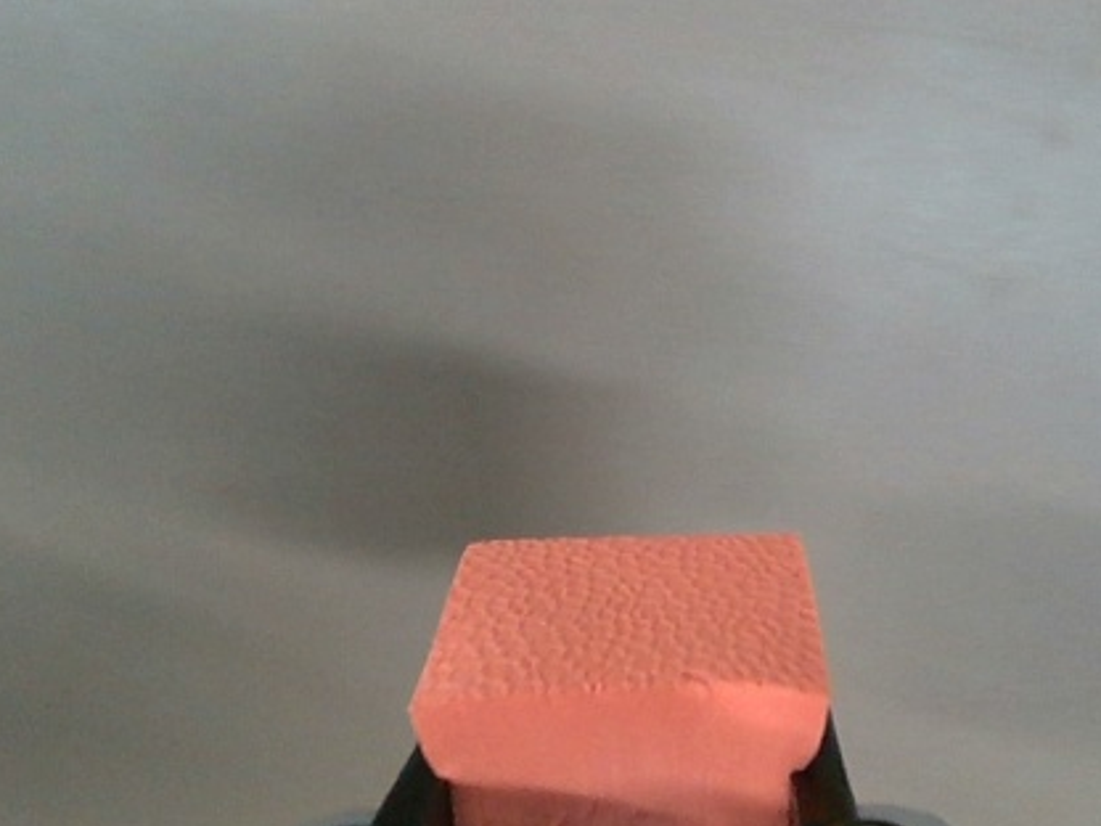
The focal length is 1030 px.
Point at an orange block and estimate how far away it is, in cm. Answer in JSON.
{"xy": [620, 708], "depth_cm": 13.4}
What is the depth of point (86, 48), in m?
0.296
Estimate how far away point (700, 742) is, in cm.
13.5
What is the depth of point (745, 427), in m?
0.318
